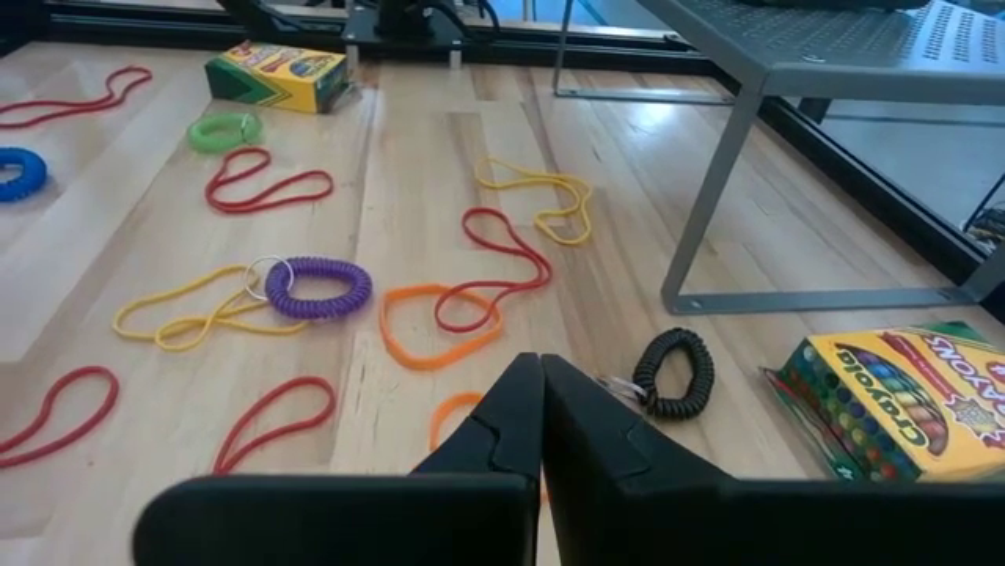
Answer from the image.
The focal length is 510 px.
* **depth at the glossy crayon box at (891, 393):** 8.6 in
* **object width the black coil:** 1.6 in
